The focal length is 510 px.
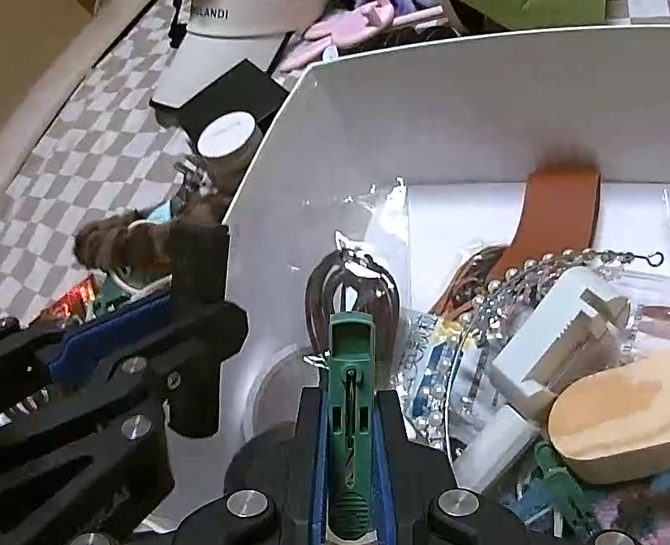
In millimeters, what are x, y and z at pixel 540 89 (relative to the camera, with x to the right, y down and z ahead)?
(101, -91, 228)

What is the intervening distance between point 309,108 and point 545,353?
17.9 centimetres

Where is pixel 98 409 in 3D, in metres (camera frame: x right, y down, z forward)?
(-0.052, 0.030, 0.101)

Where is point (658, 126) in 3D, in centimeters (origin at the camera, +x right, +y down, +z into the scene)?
(16.4, -7.5, 21.6)

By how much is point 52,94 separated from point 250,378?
71.0cm

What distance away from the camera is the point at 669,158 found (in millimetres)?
230

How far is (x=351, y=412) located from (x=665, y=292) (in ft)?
0.554

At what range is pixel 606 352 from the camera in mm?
167

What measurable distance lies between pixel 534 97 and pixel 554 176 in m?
0.050

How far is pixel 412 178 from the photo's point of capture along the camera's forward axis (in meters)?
0.314

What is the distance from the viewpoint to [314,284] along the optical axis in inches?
9.25

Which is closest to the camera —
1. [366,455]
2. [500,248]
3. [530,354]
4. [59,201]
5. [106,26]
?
[366,455]

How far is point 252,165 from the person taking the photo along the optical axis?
0.774 ft

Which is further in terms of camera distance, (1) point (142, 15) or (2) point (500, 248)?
(1) point (142, 15)

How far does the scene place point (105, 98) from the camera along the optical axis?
608 mm

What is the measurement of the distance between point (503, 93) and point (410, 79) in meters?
0.049

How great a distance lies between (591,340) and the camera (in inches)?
6.43

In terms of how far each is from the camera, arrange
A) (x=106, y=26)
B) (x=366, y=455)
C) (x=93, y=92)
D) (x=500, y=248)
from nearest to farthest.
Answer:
(x=366, y=455) → (x=500, y=248) → (x=93, y=92) → (x=106, y=26)

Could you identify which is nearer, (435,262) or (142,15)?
(435,262)

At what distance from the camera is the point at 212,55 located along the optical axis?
0.470 meters

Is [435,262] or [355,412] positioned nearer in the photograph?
[355,412]

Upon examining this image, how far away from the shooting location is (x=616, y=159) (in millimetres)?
246

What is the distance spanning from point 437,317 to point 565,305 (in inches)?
3.16
